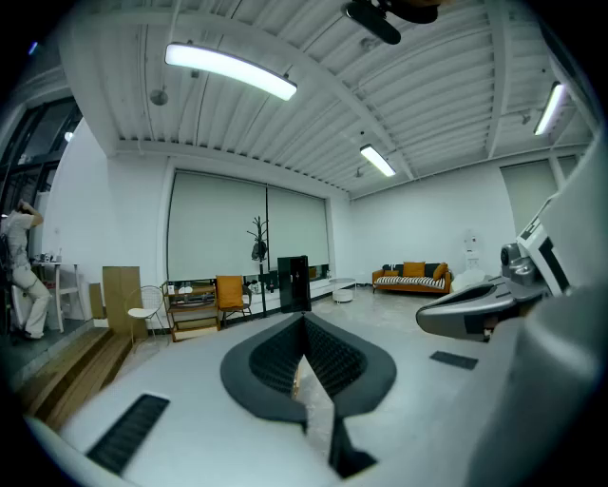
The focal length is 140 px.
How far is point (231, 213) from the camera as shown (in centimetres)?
236.5

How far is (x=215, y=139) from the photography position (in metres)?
1.771

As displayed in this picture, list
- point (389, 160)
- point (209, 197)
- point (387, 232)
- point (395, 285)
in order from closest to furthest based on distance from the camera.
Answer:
point (209, 197) < point (389, 160) < point (395, 285) < point (387, 232)

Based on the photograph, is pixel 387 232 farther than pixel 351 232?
No

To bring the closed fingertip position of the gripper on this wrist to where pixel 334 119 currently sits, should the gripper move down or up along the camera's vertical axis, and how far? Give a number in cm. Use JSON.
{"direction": "up", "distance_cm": 177.9}

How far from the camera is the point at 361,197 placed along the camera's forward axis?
13.416ft

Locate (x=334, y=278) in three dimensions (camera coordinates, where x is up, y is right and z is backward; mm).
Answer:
(-908, 839, -3638)

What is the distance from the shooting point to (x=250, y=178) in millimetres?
2565

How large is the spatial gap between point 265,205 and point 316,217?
140.2 centimetres

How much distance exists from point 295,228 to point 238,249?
1330 millimetres

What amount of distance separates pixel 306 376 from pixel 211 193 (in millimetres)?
2842

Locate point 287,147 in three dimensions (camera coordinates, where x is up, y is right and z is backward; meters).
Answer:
(1.633, -0.261, -2.186)

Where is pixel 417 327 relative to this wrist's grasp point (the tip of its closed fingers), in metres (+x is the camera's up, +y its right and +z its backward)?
(-1.066, 1.516, -1.335)

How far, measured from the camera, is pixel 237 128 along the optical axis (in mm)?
1683

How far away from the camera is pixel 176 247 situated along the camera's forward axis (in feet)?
5.837

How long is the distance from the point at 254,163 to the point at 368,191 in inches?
121.71

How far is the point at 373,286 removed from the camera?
10.436 feet

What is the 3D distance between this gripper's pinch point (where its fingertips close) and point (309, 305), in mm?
2648

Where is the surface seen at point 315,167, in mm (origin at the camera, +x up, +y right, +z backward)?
(1640, 286, -2901)

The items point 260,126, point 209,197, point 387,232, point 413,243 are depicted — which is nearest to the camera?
point 260,126

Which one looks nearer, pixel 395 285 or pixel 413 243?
pixel 395 285

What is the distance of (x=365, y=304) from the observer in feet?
8.564

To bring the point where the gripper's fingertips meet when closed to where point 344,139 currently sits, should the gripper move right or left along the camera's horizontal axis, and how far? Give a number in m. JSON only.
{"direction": "right", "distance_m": 0.682}

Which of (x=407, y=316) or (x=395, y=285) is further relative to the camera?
(x=395, y=285)

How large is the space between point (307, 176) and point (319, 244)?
169.8cm

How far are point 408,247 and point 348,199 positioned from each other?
7.316 ft

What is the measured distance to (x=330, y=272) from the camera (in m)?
3.735
